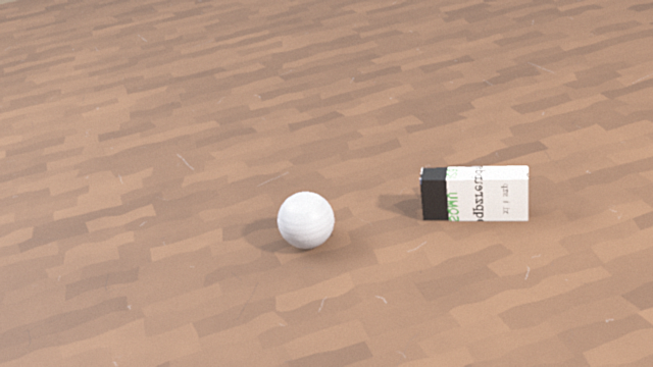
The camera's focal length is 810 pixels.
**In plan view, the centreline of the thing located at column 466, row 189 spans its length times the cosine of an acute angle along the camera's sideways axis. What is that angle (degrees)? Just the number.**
11

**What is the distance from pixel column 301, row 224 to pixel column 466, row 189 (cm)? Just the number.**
11.8

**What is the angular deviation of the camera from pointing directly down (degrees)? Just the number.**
59

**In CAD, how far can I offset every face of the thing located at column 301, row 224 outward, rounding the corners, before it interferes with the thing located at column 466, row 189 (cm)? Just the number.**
6.4

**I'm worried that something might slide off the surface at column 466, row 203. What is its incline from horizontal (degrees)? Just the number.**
90

